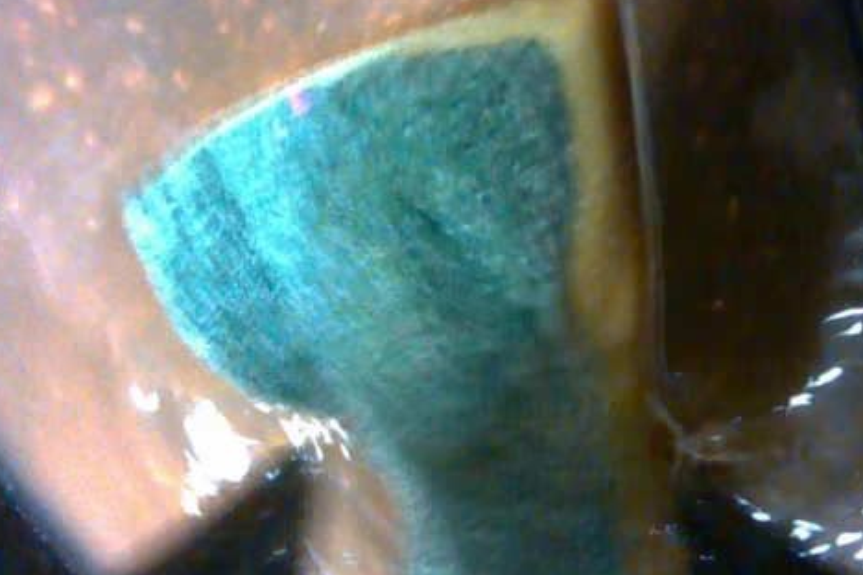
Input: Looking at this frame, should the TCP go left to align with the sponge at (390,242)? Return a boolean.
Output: True
